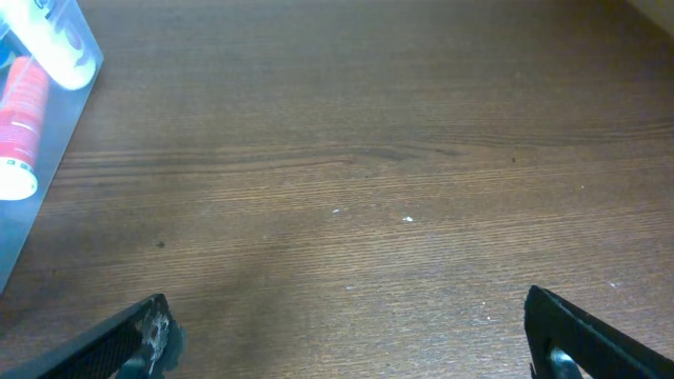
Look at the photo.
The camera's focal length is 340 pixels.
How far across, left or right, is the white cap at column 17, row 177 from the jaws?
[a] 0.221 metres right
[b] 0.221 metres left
[b]
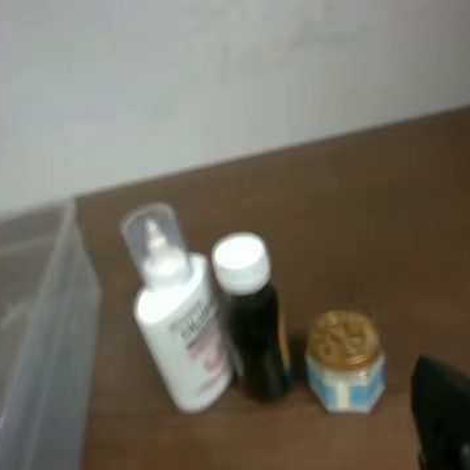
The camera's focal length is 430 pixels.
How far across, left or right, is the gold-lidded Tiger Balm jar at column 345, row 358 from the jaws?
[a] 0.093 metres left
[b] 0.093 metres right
[b]
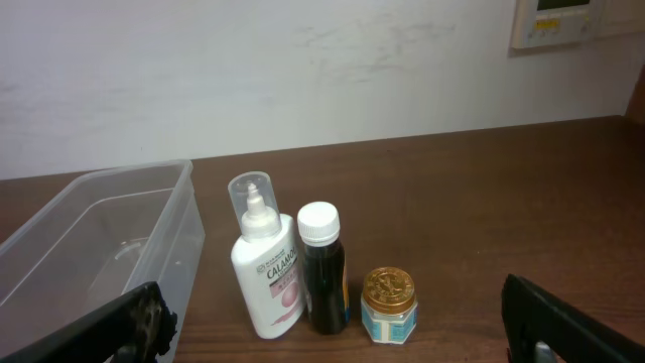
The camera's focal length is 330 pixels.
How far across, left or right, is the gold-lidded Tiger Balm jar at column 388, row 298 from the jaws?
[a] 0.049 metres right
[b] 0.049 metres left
[a]
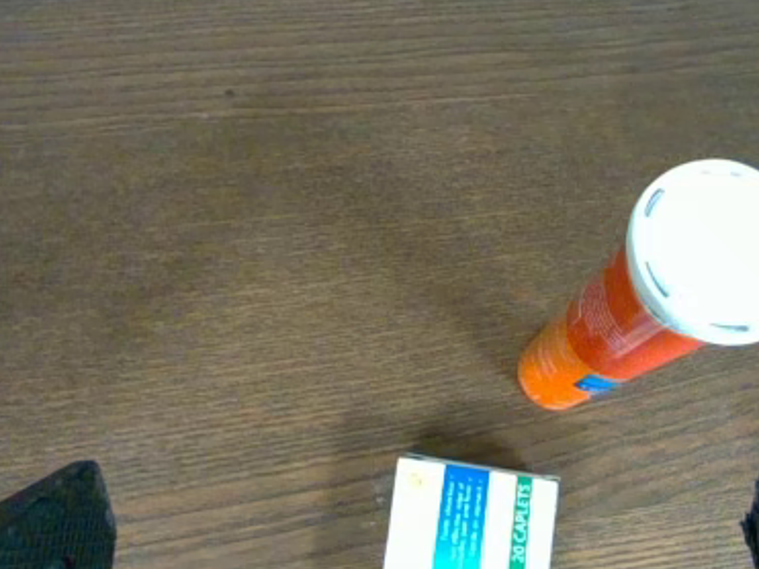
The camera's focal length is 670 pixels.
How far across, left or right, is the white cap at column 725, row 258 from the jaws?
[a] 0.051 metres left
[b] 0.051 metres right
[b]
